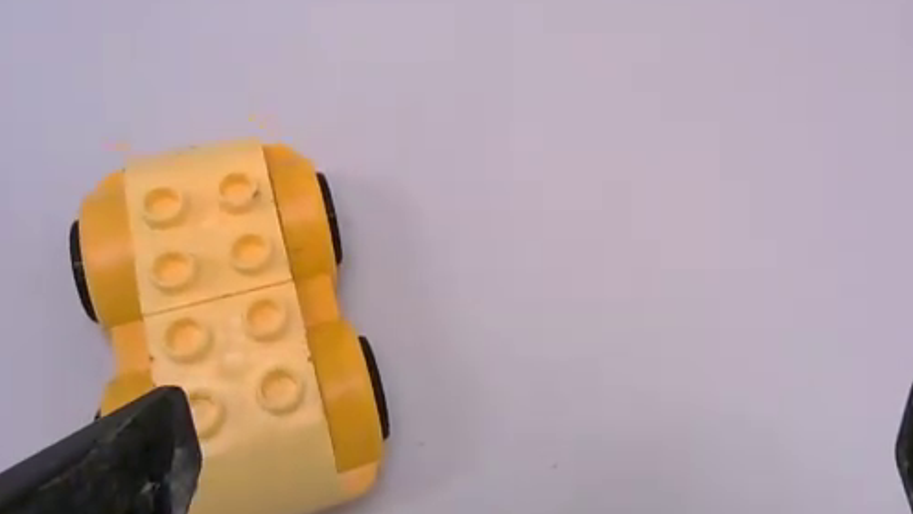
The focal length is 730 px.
Which side of the gripper, from the camera's view, would a correct description put the black wheel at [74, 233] on, right or left? Left.
In the camera view, which side of the black wheel, left or right, faces away from the gripper? Left.
